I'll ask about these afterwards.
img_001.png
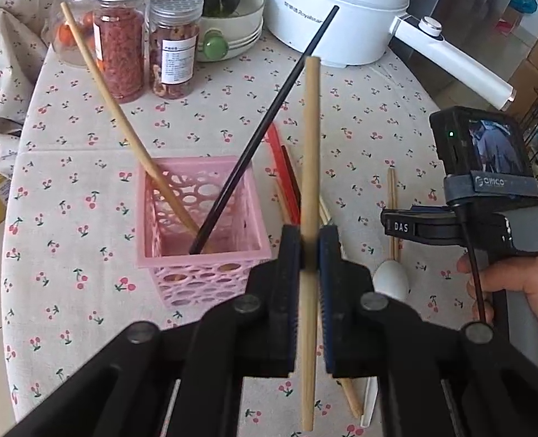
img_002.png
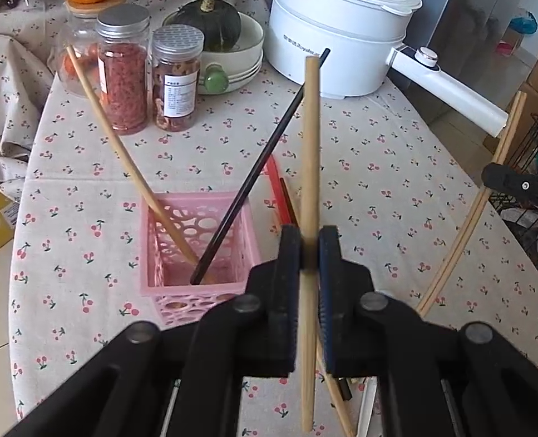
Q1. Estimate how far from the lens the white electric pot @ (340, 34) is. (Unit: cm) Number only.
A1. 40.3

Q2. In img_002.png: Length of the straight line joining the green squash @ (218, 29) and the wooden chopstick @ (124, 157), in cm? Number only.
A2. 28.2

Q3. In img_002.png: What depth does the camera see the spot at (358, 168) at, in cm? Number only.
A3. 42.8

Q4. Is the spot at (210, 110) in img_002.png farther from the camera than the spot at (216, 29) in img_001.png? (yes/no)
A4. Yes

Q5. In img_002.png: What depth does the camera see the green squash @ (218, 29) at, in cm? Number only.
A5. 39.4

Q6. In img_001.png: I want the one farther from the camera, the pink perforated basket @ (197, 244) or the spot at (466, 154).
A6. pink perforated basket @ (197, 244)

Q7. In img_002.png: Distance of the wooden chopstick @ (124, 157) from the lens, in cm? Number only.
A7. 20.4

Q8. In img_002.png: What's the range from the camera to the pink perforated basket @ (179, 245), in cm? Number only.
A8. 24.6

